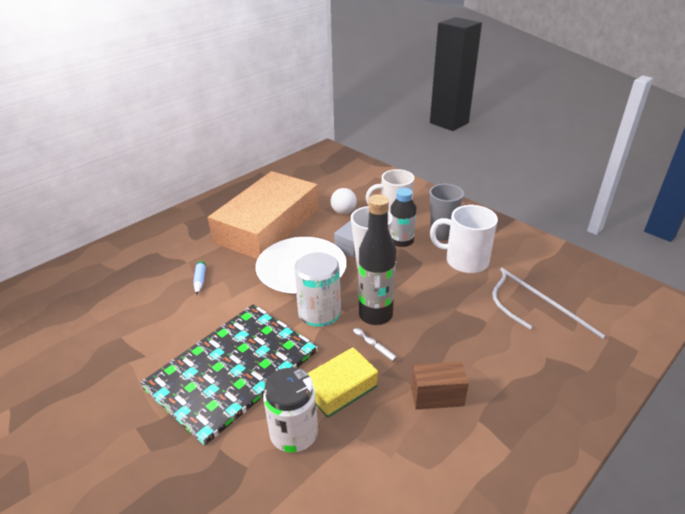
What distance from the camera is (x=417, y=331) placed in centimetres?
90.5

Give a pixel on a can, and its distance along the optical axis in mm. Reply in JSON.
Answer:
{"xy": [318, 289], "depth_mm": 860}

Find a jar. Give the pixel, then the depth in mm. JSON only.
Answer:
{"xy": [290, 409], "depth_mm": 671}

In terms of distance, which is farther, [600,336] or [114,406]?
[600,336]

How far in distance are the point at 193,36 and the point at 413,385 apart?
0.813m

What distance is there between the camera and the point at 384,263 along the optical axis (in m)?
0.837

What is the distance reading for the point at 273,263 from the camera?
41.11 inches

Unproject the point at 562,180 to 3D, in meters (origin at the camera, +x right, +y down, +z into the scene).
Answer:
(1.113, -0.387, 2.724)

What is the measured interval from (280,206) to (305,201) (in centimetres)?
6.9

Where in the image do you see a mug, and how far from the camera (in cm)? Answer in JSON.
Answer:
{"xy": [468, 242], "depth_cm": 98.3}

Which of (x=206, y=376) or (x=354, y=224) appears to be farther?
(x=354, y=224)

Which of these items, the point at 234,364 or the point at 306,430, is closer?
the point at 306,430

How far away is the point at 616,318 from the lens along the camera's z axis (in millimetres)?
921

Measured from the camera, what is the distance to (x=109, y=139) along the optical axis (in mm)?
1059

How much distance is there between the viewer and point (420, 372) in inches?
30.25

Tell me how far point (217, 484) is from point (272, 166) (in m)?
0.858

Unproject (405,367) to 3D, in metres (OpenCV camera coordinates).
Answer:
(0.098, 0.172, 0.844)

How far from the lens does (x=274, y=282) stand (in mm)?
994

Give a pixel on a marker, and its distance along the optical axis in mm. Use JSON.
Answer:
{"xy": [199, 276], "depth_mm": 1003}

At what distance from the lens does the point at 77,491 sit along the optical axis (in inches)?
27.19

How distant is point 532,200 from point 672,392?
3.762 ft
